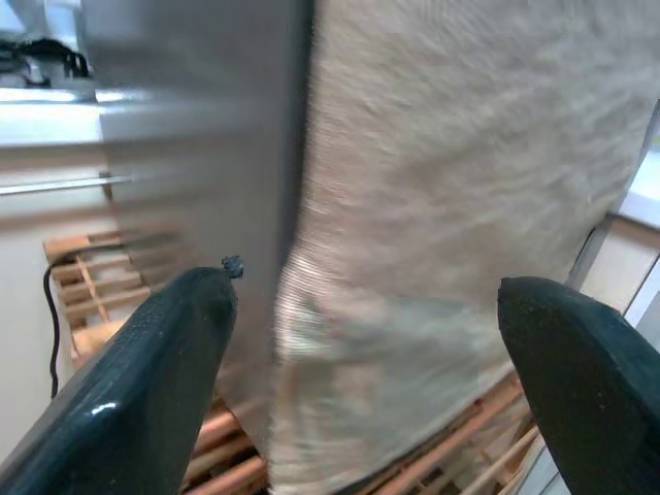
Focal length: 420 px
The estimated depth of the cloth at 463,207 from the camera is 19.8 centimeters.
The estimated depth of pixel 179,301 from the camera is 7.4 centimeters.
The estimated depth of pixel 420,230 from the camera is 18.8 centimeters.
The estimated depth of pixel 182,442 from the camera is 7.2 centimeters.
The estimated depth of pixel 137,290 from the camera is 46.7 centimeters.
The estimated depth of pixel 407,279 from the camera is 20.6 centimeters.
